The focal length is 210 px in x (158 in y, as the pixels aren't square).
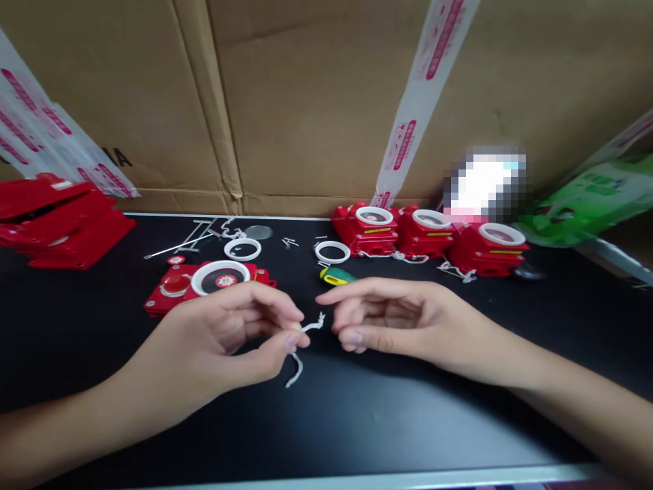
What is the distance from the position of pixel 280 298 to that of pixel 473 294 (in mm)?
296

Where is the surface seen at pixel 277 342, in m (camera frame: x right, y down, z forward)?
(-0.031, 0.081, 0.130)

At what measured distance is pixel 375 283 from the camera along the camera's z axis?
17.7 cm

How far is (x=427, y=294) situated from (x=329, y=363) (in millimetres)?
149

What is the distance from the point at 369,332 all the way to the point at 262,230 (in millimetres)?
262

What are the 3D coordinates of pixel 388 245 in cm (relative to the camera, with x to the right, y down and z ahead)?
(9.3, 0.0, 35.0)

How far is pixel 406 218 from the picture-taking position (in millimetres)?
350

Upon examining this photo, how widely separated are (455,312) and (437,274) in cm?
19.0

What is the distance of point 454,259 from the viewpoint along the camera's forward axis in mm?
357

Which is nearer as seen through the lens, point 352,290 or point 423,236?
point 352,290

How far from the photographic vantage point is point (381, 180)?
367mm

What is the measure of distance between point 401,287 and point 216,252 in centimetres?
25.2

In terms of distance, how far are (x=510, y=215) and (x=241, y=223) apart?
475mm

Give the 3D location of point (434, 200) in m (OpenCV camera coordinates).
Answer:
(0.191, -0.106, 0.417)

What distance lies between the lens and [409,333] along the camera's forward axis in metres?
0.156

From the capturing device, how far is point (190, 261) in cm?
26.5

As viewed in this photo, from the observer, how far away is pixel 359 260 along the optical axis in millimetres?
341

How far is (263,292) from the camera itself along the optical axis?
0.146 metres

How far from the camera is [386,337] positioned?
6.07 inches
